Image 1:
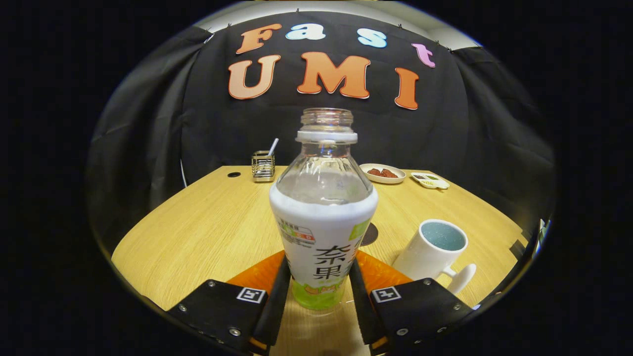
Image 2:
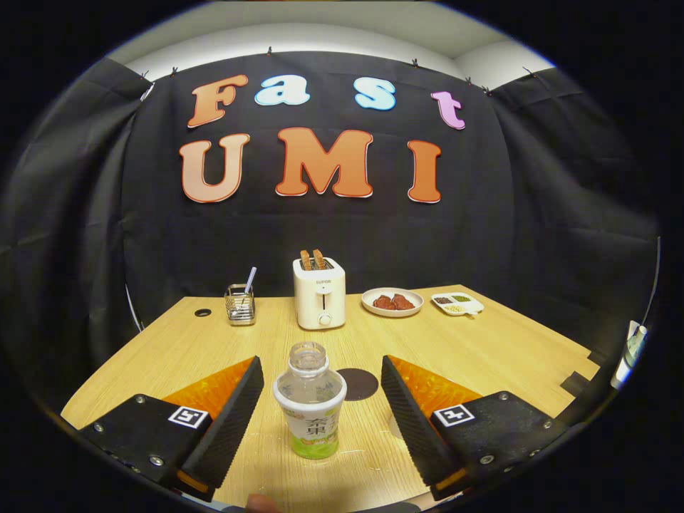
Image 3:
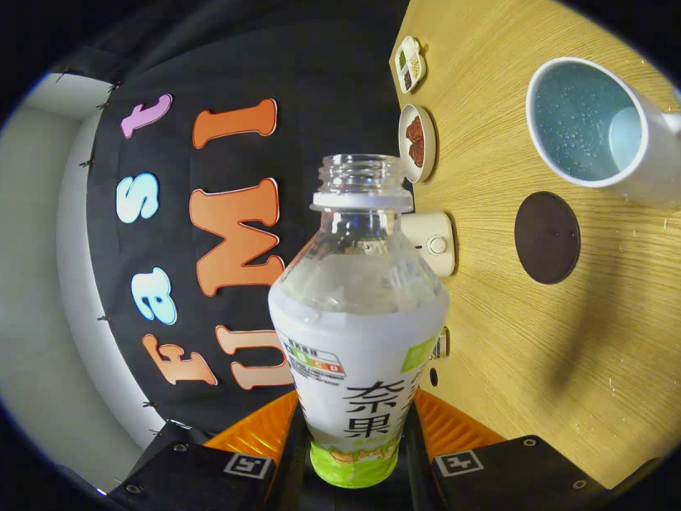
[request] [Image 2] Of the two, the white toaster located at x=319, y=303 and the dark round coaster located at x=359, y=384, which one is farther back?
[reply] I'd go with the white toaster.
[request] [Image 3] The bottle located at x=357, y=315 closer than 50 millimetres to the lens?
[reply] no
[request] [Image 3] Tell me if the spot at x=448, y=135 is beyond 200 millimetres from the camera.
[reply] yes
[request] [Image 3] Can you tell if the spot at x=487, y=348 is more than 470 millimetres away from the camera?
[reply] no
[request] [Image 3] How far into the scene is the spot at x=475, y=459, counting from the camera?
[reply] About 54 millimetres from the camera.
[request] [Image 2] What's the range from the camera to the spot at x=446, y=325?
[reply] It's 535 millimetres away.
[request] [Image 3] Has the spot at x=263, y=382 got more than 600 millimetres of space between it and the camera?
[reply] yes
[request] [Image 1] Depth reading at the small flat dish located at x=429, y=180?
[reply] That's 541 millimetres.
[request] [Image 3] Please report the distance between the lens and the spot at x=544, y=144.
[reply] It's 95 millimetres away.
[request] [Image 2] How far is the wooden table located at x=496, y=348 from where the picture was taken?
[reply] Around 399 millimetres.
